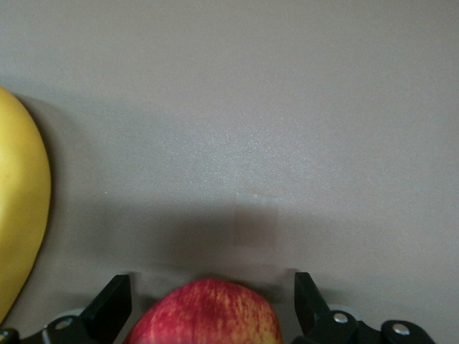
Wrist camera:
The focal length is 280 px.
Query: Estimate how far from the lens the small streaked red apple near column 206, row 315 is.
[A] 0.112 m
[B] 0.071 m
Result: A
Query: The smooth curved yellow banana near column 21, row 208 left of the gripper?
[A] Yes
[B] No
Result: A
Query: Do the fingers need to come up or go down in the wrist cam's view to aim at the smooth curved yellow banana near column 21, row 208?
[A] down
[B] up
Result: B
